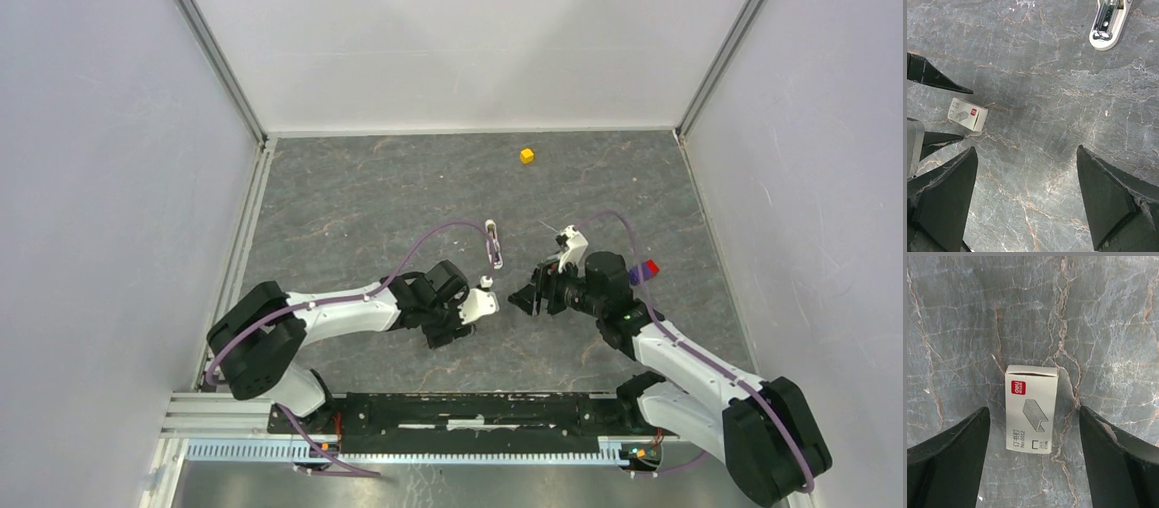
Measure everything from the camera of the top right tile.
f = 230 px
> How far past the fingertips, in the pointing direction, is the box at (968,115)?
Around 11 cm
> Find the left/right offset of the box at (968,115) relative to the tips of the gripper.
Left by 7 cm
